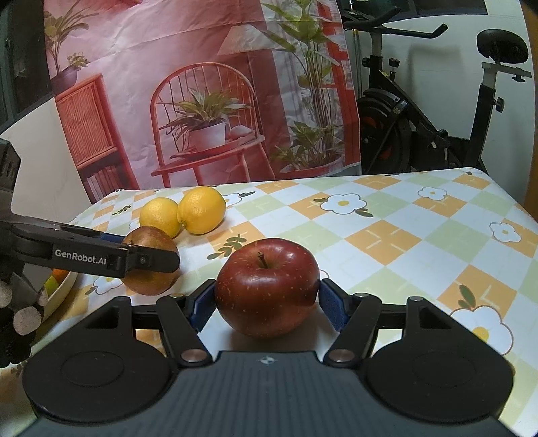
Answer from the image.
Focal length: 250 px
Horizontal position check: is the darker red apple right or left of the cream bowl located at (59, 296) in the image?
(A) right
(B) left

(A)

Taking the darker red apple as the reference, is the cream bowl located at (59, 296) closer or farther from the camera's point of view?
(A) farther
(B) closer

(A)

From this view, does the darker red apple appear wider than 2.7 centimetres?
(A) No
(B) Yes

(B)

